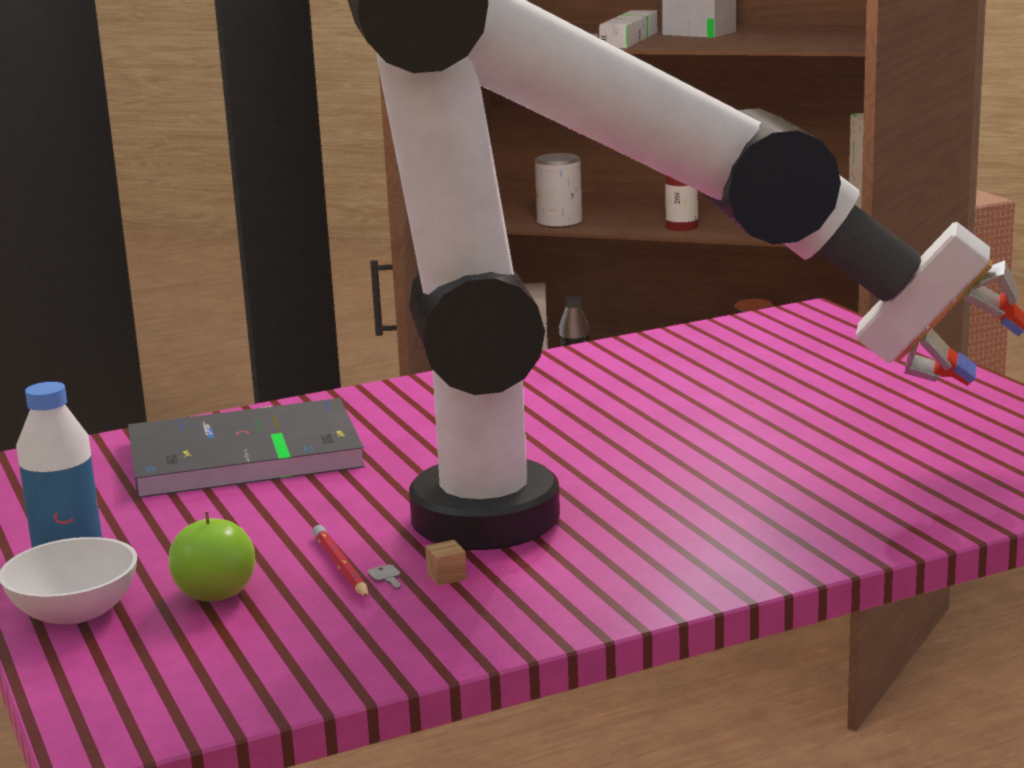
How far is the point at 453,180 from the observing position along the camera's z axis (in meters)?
1.271

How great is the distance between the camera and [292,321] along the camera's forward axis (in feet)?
9.160

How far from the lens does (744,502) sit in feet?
4.648

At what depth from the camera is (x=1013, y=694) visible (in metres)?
2.455

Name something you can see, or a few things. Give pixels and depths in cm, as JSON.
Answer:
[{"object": "pencil", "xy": [340, 560], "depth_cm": 132.0}, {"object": "cube", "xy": [446, 562], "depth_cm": 129.0}]

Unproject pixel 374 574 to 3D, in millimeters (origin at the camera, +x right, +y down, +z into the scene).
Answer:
(-106, 148, 1310)

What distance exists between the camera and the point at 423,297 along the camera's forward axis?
1.327 metres

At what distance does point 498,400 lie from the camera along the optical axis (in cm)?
133.5

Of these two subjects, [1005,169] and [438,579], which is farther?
[1005,169]

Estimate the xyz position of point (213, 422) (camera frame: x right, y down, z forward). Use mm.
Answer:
(-282, 36, 1596)

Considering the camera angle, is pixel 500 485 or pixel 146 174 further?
pixel 146 174

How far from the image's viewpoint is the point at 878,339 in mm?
1442

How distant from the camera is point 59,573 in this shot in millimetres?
1307

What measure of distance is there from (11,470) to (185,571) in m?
0.376

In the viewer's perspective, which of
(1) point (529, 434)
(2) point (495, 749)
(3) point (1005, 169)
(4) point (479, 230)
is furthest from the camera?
(3) point (1005, 169)

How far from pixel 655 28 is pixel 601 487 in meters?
1.448

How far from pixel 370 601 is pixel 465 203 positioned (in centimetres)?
30.8

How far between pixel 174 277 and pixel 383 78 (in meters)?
3.621
